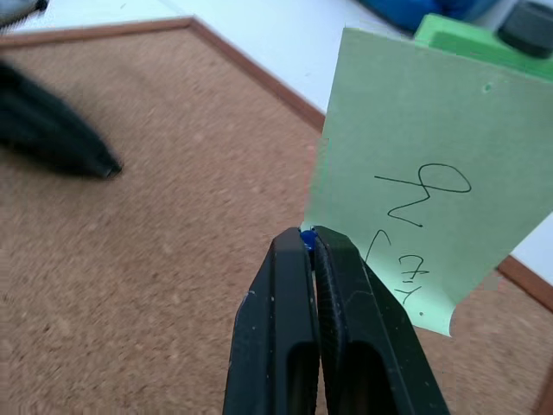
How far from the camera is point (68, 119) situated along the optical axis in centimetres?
16.0

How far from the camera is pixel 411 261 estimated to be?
0.11 metres

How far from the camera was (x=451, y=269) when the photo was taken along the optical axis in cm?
10.7

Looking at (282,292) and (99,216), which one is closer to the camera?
(282,292)

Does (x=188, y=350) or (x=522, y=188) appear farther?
(x=188, y=350)

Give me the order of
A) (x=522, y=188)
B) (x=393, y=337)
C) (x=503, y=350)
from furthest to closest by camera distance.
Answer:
(x=503, y=350) → (x=522, y=188) → (x=393, y=337)

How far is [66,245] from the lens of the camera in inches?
5.65

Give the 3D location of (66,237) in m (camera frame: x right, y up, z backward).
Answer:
(-0.091, -0.013, -0.146)

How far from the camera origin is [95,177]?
17.2 cm

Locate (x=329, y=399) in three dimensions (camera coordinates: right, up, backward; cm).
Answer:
(1.1, -3.7, -6.5)

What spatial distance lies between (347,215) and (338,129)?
0.087 ft

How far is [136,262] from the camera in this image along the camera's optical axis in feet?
0.48

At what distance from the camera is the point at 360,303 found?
0.06 metres

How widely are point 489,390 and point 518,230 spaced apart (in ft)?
0.31

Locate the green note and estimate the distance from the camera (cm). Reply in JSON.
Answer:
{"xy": [422, 190], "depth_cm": 9.4}

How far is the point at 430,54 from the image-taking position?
7.4 centimetres

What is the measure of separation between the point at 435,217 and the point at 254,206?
10.2 centimetres

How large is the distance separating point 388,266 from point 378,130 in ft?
0.16
